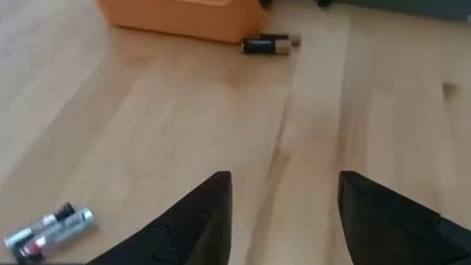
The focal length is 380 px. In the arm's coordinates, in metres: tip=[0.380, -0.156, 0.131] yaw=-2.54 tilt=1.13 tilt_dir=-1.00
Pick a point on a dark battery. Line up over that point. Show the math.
Dark battery: pixel (270, 44)
Going straight down, the gripper lands: below the picture
Error right in the picture ≈ 0.014 m
Error up in the picture ≈ 0.257 m
Picture right, in the arm's axes = (cos(yaw), sin(yaw)) = (cos(-2.54), sin(-2.54)) = (-0.824, -0.566)
Picture up, in the arm's axes = (-sin(yaw), cos(yaw)) = (0.566, -0.824)
Move = error right · picture right + error up · picture up = 0.014 · (-0.824, -0.566) + 0.257 · (0.566, -0.824) = (0.134, -0.220) m
Goal = tip + move = (0.380, -0.156) + (0.134, -0.220) = (0.514, -0.376) m
Length of the move = √(0.134² + (-0.220)²) = 0.258 m
Lined up to begin with (within 0.02 m)? 0.258 ≥ 0.02, so no
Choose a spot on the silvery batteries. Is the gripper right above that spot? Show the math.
Silvery batteries: pixel (51, 232)
Going straight down, the gripper lands: below the picture
Error right in the picture ≈ -0.129 m
Error up in the picture ≈ 0.053 m
Picture right, in the arm's axes = (cos(yaw), sin(yaw)) = (cos(-2.54), sin(-2.54)) = (-0.824, -0.566)
Picture up, in the arm's axes = (-sin(yaw), cos(yaw)) = (0.566, -0.824)
Move = error right · picture right + error up · picture up = -0.129 · (-0.824, -0.566) + 0.053 · (0.566, -0.824) = (0.136, 0.029) m
Goal = tip + move = (0.380, -0.156) + (0.136, 0.029) = (0.516, -0.127) m
Length of the move = √(0.136² + 0.029²) = 0.139 m
Lined up (within 0.02 m)? 0.139 ≥ 0.02, so no
